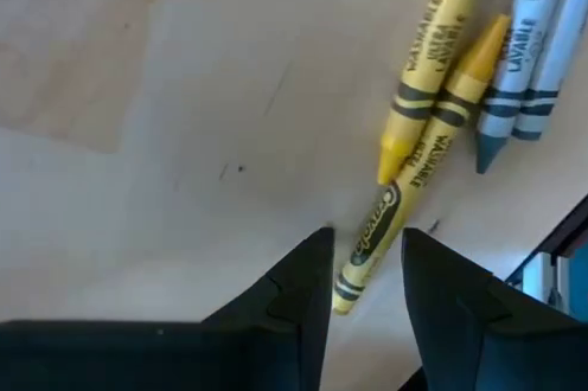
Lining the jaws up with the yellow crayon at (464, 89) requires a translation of 1 inch to the right and 2 inches up.
